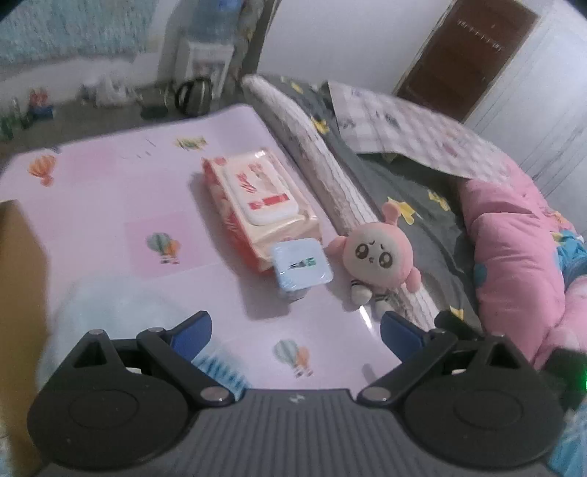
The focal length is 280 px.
Numbering the items starting from the image's left edge, which gets number 1, the pink plush doll or the wet-wipe pack?
A: the pink plush doll B: the wet-wipe pack
B
To decrease the gap between the pink plush doll and the wet-wipe pack by moving only the pink plush doll, do I sweep it right or left in the image?
A: right B: left
B
